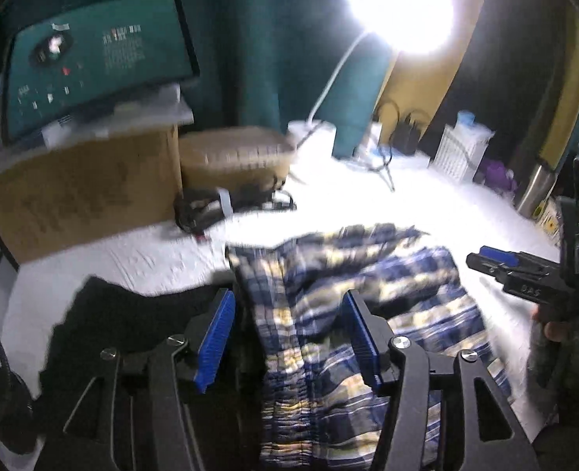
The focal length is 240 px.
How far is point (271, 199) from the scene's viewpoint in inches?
11.90

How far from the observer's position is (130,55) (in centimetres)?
15.6

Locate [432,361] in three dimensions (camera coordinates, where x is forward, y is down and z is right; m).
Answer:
(0.063, 0.043, 0.049)

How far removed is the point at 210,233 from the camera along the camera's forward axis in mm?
253

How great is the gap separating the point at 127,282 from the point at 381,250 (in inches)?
9.35

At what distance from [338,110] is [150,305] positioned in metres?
0.371

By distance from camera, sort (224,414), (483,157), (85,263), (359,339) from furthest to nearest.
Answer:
1. (483,157)
2. (85,263)
3. (224,414)
4. (359,339)

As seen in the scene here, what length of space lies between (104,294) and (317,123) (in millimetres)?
373

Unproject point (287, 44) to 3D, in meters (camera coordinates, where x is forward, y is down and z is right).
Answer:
(0.254, -0.263, -0.002)

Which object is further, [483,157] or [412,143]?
[483,157]

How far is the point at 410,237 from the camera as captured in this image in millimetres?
225

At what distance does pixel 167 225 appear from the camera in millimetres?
250

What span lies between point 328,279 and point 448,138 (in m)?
0.509

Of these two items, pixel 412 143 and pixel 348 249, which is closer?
pixel 348 249

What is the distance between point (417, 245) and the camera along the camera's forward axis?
223 mm

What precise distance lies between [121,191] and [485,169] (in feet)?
2.558

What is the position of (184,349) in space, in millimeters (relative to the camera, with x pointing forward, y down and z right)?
(70, 39, -36)

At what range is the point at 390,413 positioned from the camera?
1.76 inches

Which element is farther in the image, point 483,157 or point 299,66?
point 483,157

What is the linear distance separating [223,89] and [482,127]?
541mm

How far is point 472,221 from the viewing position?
13.93 inches

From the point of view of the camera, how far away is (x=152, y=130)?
0.174 m

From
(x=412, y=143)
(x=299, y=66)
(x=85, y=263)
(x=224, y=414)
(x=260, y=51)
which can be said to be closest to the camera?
(x=224, y=414)
